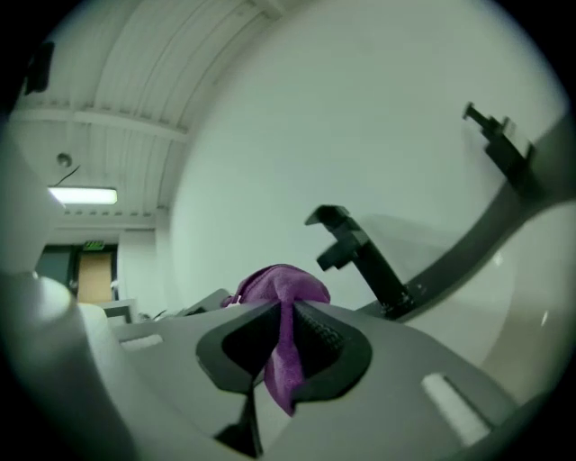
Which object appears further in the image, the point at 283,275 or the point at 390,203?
the point at 390,203

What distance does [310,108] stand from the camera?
1.030 feet

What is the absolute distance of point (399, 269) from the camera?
214 millimetres

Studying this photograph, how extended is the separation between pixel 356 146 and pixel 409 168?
0.395 feet

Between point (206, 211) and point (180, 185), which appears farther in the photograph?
point (180, 185)

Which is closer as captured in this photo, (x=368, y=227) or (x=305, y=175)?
(x=368, y=227)

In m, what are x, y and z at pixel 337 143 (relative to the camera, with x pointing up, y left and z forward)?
(0.204, -0.114, 0.277)

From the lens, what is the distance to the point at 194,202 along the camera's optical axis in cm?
85.1

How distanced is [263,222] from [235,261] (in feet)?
0.760

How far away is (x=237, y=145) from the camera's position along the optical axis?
53.0 centimetres

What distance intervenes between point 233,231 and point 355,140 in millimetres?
512

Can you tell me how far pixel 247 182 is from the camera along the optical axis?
0.474 metres

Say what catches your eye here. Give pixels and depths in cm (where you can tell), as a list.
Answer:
- cloth [281,293]: 10.7 cm
- faucet [359,251]

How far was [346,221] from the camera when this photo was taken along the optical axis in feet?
0.681

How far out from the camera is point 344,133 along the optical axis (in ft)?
0.873

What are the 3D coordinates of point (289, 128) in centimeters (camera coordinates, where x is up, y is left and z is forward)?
(31.3, 0.0, 35.9)

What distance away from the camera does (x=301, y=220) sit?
0.341 meters

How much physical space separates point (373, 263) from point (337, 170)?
0.694ft
